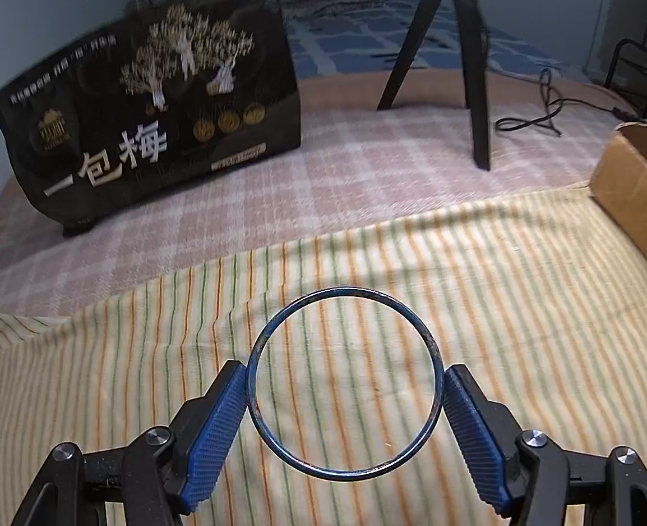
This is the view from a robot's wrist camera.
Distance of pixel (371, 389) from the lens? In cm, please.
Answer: Roughly 14.7 centimeters.
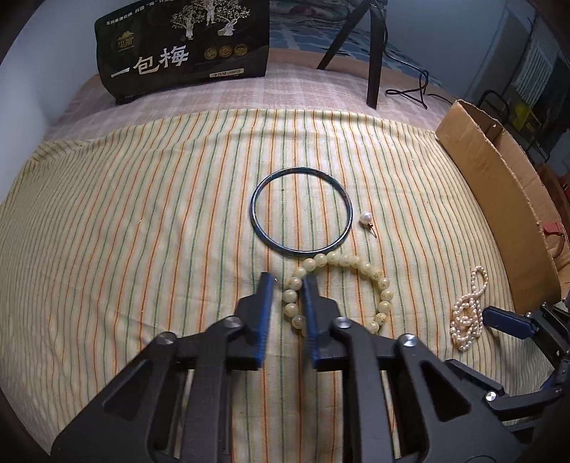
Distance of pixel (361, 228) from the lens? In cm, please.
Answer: Roughly 14.2 centimeters.
